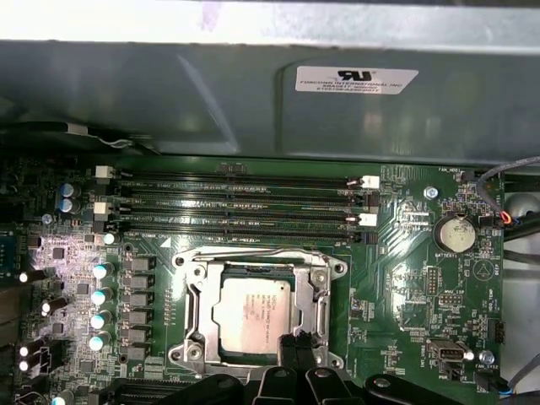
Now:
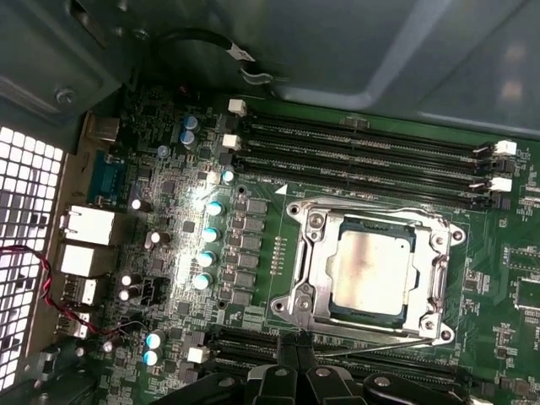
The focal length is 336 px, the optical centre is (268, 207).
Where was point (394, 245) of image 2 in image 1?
[274, 287]
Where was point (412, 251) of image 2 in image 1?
[293, 291]
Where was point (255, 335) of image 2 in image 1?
[155, 385]
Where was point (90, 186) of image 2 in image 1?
out of view
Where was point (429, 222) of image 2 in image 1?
[309, 260]
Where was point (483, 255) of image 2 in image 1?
[367, 283]
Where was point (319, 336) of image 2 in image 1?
hidden
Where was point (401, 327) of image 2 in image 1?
hidden
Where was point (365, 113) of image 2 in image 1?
[240, 156]
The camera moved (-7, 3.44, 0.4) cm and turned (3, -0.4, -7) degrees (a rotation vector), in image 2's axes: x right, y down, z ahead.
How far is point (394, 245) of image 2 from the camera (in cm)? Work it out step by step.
In image 1: (274, 287)
Lens distortion: small
With the camera's turn undone = (274, 287) rotated by (-3, 0.4, 7) degrees = (265, 306)
Disparity in x = 265 − 394 = -129 px
Pixels from centre = 265 − 268 = -3 px
Depth = (focal length × move right − pixels from centre × move ahead) / disparity = (336 × (-7) − (-3) × 0.4) / (-129) = (-2352 − (-1.2)) / (-129) = -2350.8 / (-129) = 18.2 cm
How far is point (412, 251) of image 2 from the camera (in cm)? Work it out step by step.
In image 1: (293, 291)
Lens distortion: small
With the camera's turn undone = (293, 291) rotated by (-3, 0.4, 7) degrees = (284, 313)
Disparity in x = 284 − 412 = -128 px
Pixels from centre = 284 − 268 = 16 px
Depth = (focal length × move right − pixels from centre × move ahead) / disparity = (336 × (-7) − 16 × 0.4) / (-128) = (-2352 − 6.4) / (-128) = -2358.4 / (-128) = 18.4 cm
